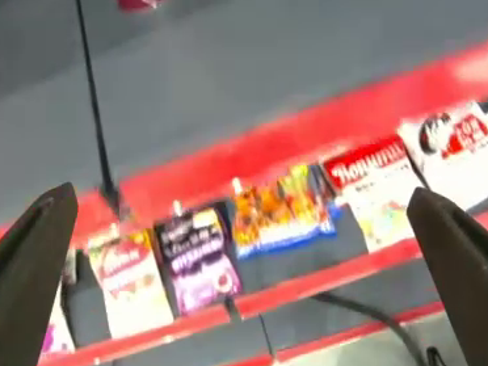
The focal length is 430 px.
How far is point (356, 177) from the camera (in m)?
0.67
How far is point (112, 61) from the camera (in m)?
0.39
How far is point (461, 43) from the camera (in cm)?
29.7
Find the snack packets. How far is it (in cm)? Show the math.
Position in the image: (186, 260)
Opposite edges: (170, 269), (225, 252)
Size in pixels = √((225 - 170)² + (269 - 252)²) = 58 px
True size ≈ 9.8 cm
Distance = focal length × true size / size in pixels = 430 × 9.8 / 58 = 72.7 cm
